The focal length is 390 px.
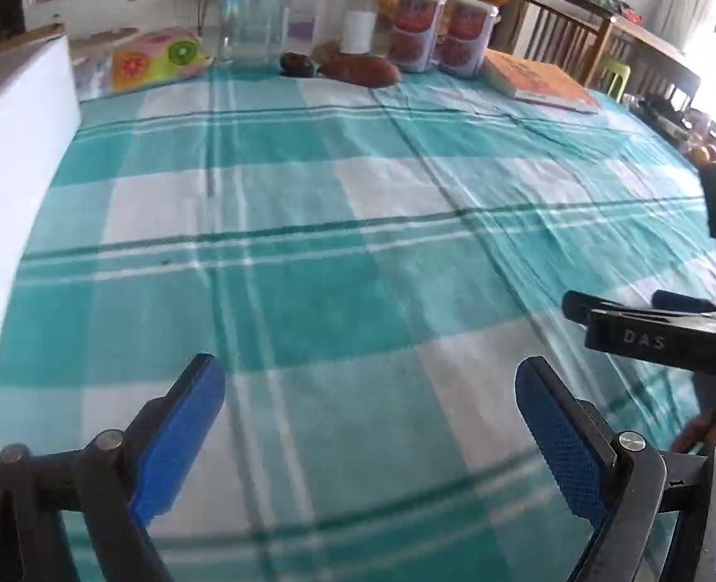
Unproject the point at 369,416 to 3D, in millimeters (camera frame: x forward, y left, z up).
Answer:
(180, -5, -60)

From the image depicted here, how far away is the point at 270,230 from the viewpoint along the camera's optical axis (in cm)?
24.5

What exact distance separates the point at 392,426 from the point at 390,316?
6.4cm

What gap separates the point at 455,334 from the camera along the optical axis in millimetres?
216

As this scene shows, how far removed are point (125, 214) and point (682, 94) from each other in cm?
349.0

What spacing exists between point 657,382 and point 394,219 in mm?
228

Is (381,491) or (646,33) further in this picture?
(646,33)

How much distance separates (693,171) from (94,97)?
3.104 ft

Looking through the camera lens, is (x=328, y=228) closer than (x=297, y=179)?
Yes

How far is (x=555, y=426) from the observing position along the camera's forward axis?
86 millimetres

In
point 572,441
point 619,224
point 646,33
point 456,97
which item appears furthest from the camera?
point 646,33

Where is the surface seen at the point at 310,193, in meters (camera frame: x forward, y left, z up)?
(0.275, 0.035, 0.070)

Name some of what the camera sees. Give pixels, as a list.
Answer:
- clear glass jar [254,21]

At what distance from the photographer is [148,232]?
22.7 centimetres

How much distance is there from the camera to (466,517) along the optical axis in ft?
0.497

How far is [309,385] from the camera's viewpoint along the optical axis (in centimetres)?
18.5

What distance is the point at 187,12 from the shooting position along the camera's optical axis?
6.198 ft

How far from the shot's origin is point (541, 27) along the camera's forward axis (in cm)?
173.5
